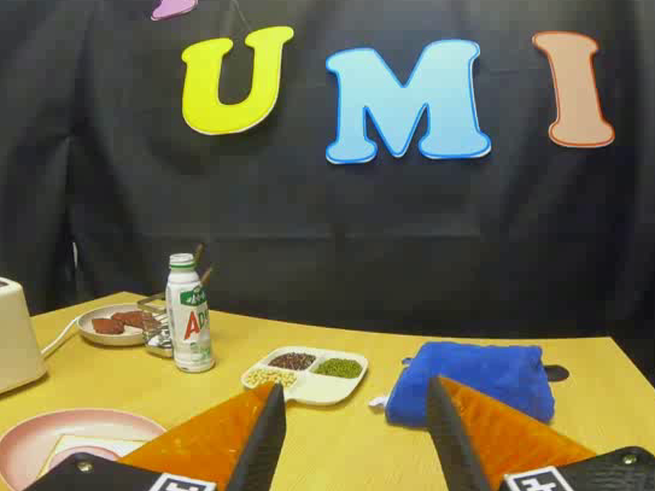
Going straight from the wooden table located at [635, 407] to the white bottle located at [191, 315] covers 62cm.
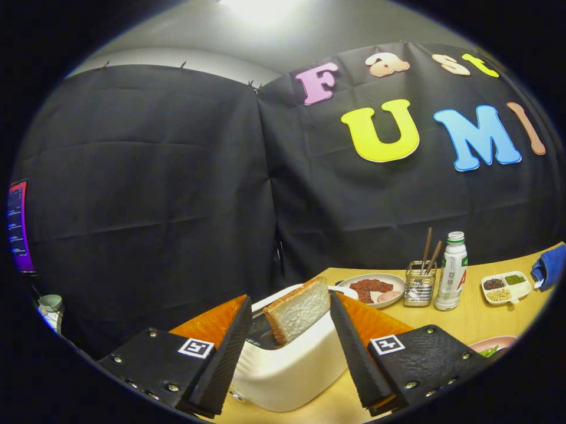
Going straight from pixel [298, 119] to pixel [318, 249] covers 70cm.
